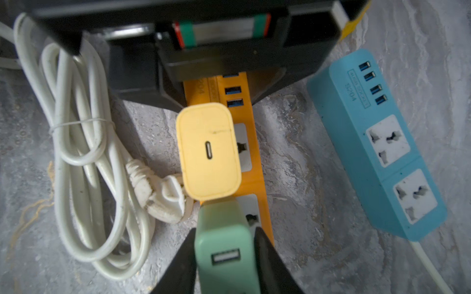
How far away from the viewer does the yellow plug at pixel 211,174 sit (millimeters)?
It's 77 mm away.
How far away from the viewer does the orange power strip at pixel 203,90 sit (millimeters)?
It's 121 mm away.
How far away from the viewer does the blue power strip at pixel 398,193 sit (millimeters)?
It's 142 mm away.
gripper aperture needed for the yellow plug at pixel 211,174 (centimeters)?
3 cm or so.
